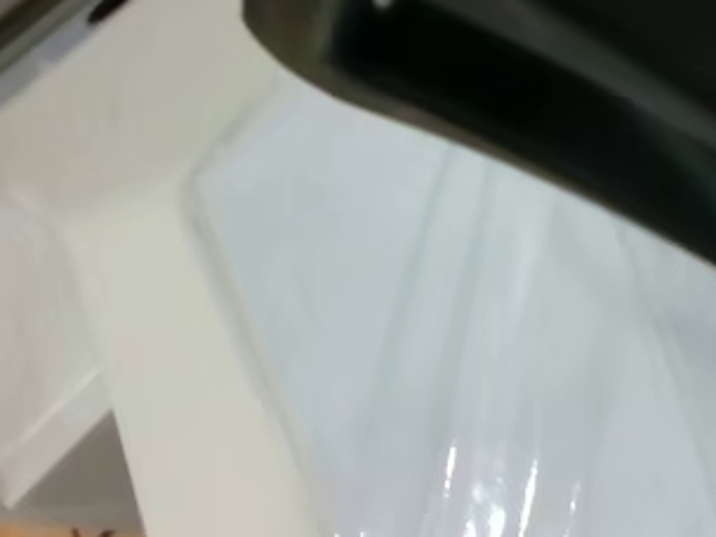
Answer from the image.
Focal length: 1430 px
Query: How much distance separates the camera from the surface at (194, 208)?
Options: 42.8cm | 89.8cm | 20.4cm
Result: 42.8cm
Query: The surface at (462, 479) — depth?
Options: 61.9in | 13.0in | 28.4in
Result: 13.0in
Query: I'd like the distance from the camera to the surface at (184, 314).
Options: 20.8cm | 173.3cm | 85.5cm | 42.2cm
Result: 42.2cm
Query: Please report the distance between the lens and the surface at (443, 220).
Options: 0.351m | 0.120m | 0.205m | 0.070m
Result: 0.351m
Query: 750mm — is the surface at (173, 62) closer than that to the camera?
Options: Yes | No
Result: Yes
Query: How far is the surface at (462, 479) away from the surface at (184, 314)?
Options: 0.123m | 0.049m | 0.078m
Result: 0.123m
